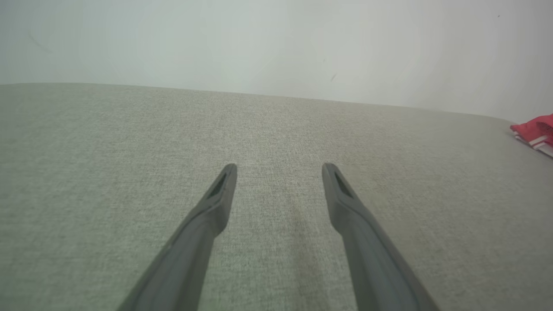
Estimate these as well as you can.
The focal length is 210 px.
The 3D distance between point x=393, y=121 and point x=71, y=83 comes to 44.3 centimeters.
From the viewpoint of this photo, point x=470, y=145 is 27.2 centimeters away.
Point x=351, y=33 sits 44.4 centimeters from the camera.
From point x=351, y=33 to point x=364, y=143 it is 34.4 centimeters.
The camera sees point x=364, y=143 at a depth of 22.7 centimeters.
Of point x=71, y=83 and point x=141, y=17, the camera is closer to point x=71, y=83.
